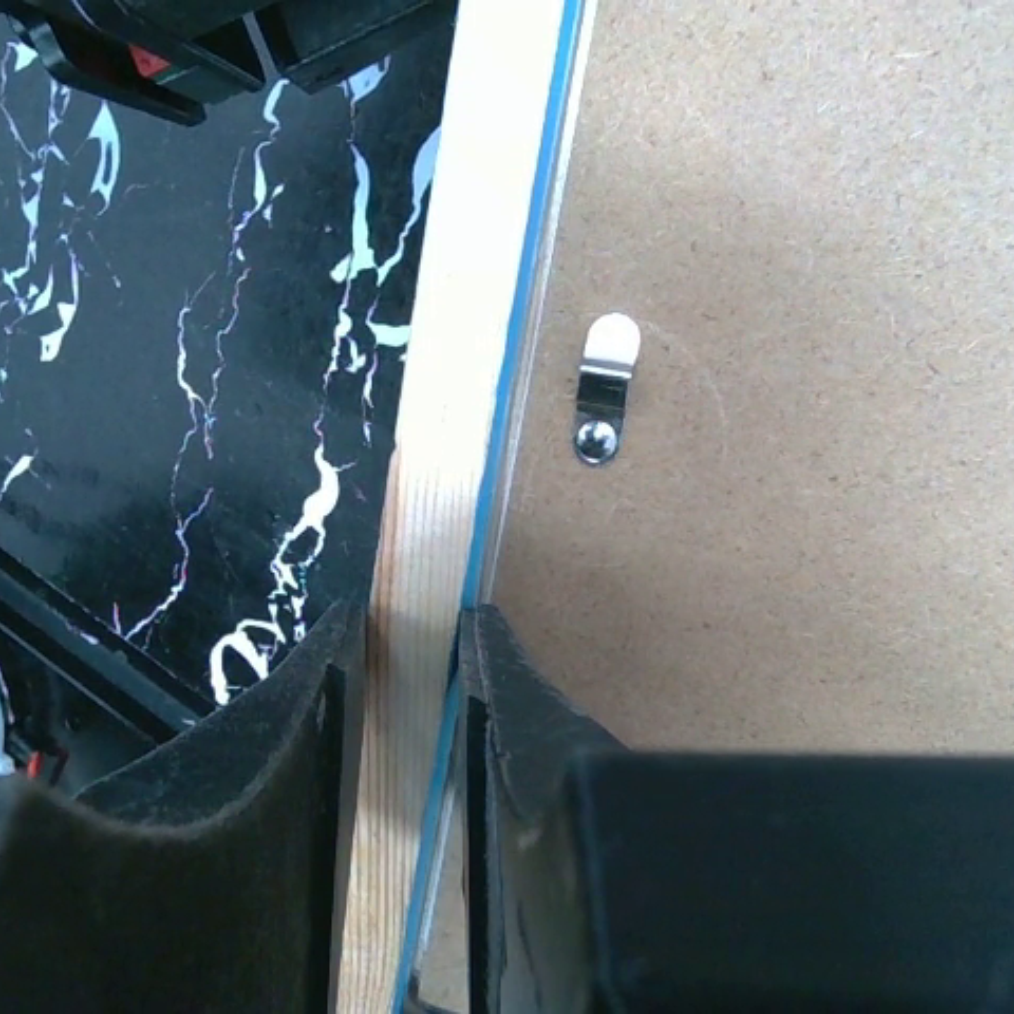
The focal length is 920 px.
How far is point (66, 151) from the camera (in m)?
0.262
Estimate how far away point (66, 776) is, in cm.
30.9
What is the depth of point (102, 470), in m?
0.279
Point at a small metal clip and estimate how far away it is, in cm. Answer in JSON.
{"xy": [611, 349], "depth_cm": 19.8}
